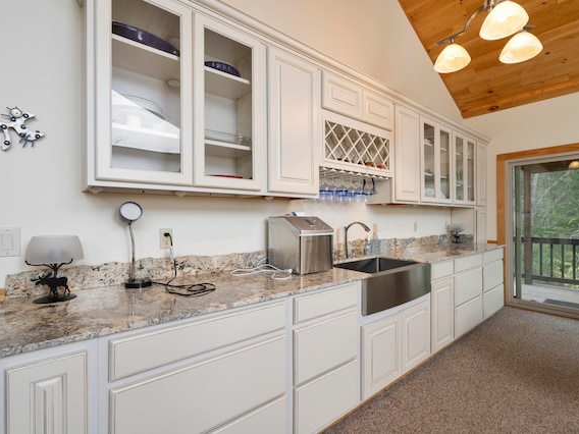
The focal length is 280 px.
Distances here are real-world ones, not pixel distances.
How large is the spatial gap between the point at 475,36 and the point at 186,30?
319cm

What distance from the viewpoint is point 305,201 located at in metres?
2.23

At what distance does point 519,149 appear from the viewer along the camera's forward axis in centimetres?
365

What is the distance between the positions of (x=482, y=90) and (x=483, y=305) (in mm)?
2648

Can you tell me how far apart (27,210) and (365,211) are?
2.39 m

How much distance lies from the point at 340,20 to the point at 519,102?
106 inches

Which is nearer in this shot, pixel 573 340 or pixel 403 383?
pixel 403 383

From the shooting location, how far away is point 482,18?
289 cm

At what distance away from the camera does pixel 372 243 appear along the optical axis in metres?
2.72

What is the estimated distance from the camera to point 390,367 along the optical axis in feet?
6.15

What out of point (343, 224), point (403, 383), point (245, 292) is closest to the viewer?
point (245, 292)

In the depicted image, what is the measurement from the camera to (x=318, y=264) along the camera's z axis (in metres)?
1.75

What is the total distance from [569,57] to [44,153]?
182 inches

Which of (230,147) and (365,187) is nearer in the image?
(230,147)

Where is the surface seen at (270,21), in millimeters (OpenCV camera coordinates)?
(-141, -1470, 2109)

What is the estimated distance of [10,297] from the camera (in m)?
1.19

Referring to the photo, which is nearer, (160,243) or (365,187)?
(160,243)

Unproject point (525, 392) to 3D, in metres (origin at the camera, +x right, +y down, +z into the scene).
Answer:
(1.62, 1.21, 1.91)

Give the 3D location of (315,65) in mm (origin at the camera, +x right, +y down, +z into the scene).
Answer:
(176, -1021, 1885)

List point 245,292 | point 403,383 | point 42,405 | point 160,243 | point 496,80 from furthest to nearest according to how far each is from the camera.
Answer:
1. point 496,80
2. point 403,383
3. point 160,243
4. point 245,292
5. point 42,405

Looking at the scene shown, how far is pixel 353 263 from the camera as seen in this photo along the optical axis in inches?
89.6

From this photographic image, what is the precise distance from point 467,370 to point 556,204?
268cm

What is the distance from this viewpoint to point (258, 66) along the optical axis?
1618mm
